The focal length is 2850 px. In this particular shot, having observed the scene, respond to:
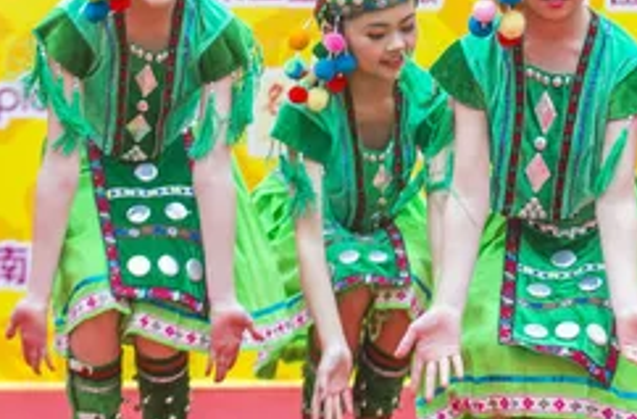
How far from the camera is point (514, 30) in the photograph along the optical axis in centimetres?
487

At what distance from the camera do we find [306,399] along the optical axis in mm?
6907

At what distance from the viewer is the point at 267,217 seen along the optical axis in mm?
6948

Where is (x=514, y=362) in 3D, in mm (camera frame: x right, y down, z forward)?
(333, 259, 4850)

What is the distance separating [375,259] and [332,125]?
338mm

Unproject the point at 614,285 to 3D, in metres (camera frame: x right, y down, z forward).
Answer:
(0.50, 0.13, 4.84)

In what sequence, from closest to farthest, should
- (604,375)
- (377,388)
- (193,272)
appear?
1. (604,375)
2. (193,272)
3. (377,388)

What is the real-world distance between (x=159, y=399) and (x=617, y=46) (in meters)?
1.41

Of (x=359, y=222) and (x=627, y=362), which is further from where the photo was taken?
(x=359, y=222)

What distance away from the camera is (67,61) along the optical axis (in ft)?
18.5

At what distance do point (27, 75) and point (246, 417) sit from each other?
2269mm

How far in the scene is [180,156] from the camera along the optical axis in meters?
5.72

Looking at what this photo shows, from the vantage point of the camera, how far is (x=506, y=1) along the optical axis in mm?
4898

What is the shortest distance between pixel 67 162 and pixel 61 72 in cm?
18

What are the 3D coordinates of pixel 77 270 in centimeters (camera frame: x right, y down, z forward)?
(-48, 12, 565)

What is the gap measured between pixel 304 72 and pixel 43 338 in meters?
1.22

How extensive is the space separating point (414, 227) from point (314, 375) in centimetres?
43

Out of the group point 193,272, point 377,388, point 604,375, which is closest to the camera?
point 604,375

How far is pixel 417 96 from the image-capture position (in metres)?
6.53

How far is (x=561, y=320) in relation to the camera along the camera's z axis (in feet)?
15.9

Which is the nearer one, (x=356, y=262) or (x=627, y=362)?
(x=627, y=362)

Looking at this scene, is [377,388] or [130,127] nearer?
[130,127]

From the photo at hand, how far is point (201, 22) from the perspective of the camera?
5708mm
